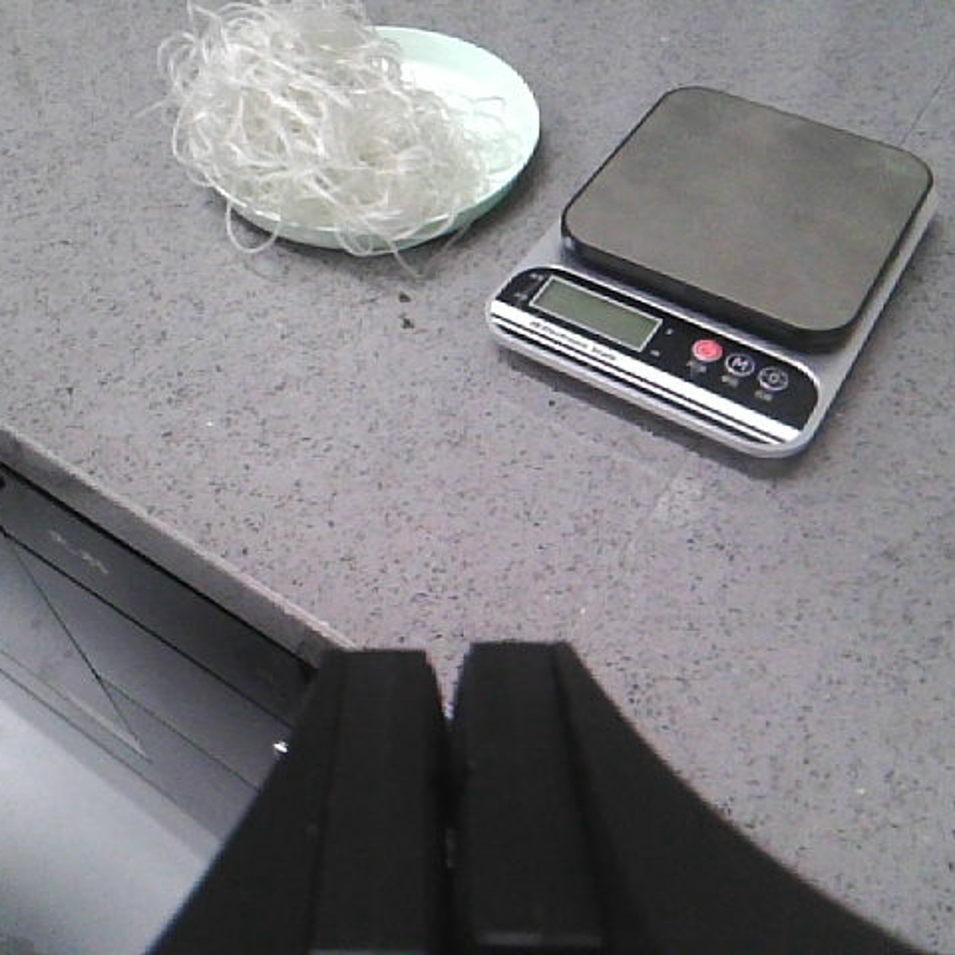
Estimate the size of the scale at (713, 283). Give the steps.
Physical size ≈ 14.2 cm
Edges: (581, 187), (870, 331)
Size in pixels = √((870 − 581)² + (331 − 187)²) = 323 px
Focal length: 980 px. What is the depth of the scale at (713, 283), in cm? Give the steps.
Distance from the camera = focal length × physical size ÷ size in pixels = 980 × 14.2 ÷ 323 = 43.1 cm
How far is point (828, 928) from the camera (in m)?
0.07
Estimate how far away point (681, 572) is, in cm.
37.4
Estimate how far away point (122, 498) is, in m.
0.40
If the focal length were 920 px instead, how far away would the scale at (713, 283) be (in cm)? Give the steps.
Distance from the camera = focal length × physical size ÷ size in pixels = 920 × 14.2 ÷ 323 = 40.4 cm
